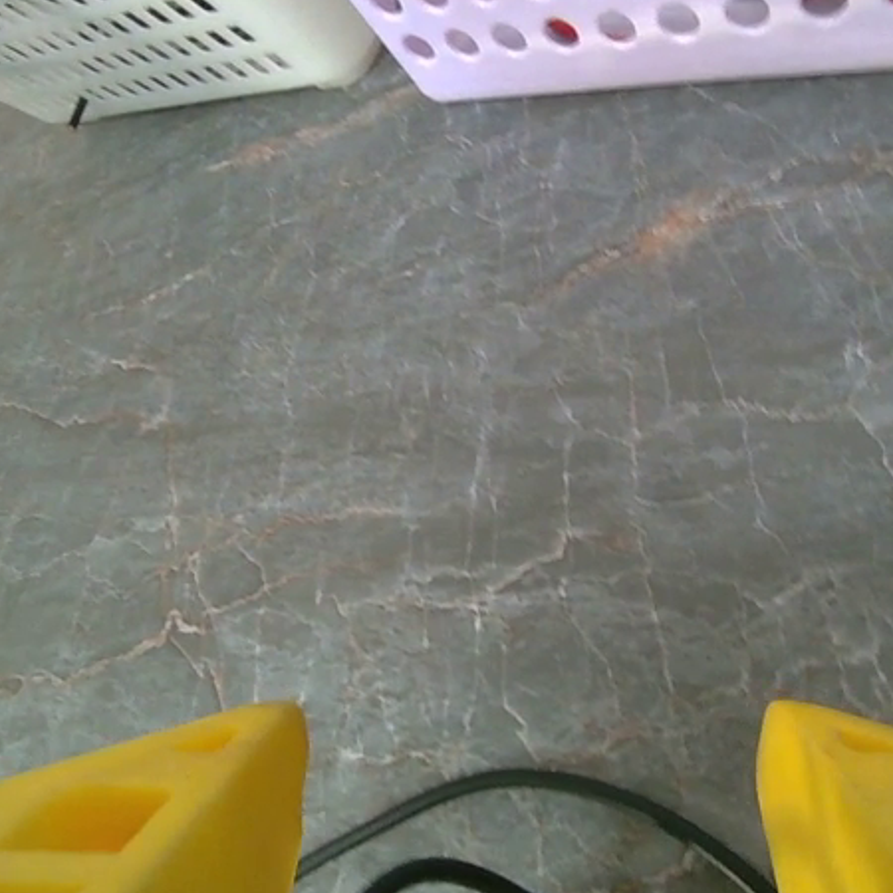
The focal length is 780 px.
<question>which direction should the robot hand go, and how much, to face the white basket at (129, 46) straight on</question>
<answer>The planar move that aligns the end effector with the white basket at (129, 46) is 13.0 centimetres to the left and 8.1 centimetres up.</answer>
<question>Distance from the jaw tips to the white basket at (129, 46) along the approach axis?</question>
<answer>Along where the gripper points, the separation between its tips and the white basket at (129, 46) is 21.1 centimetres.</answer>
